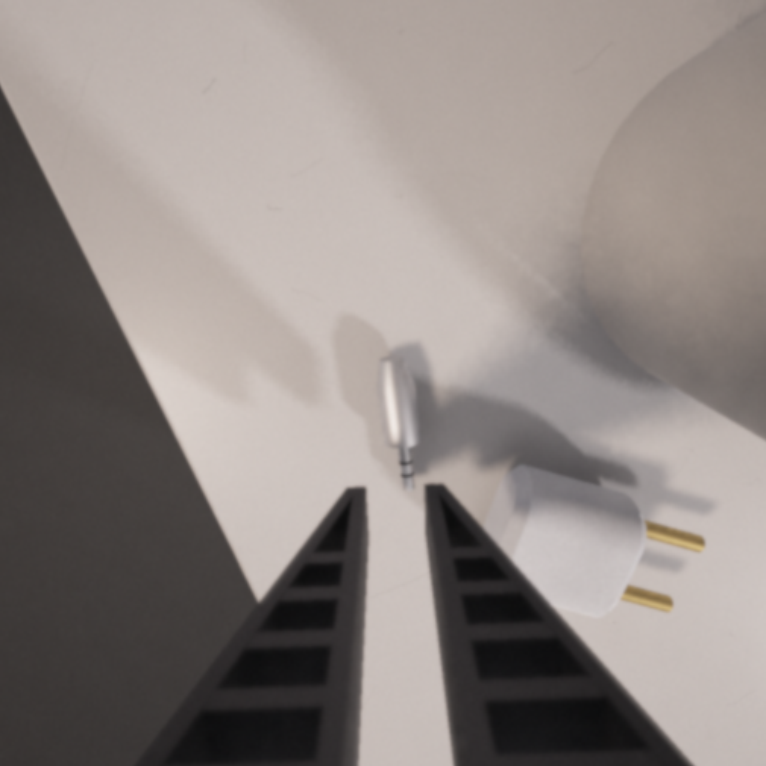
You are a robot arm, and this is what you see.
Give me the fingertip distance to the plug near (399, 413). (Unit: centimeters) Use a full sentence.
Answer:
The plug near (399, 413) lies roughly 2 centimeters from the fingertips.
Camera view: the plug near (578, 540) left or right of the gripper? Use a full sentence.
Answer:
With respect to the fingers, the plug near (578, 540) is located on the right.
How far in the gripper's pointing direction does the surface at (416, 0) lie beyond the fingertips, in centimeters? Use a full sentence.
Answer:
The approach-axis offset between the TCP and the surface at (416, 0) is 2 centimeters.
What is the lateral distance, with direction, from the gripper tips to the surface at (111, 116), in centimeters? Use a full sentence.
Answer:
The arm's lateral step to align the jaws with the surface at (111, 116) is 7 centimeters to the left.
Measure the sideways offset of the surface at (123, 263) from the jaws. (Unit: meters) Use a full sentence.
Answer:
I need to move sideways to line up with the surface at (123, 263), and the move is 0.07 meters to the left.
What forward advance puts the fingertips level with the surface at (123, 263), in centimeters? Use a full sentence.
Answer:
The approach-axis offset between the TCP and the surface at (123, 263) is 2 centimeters.
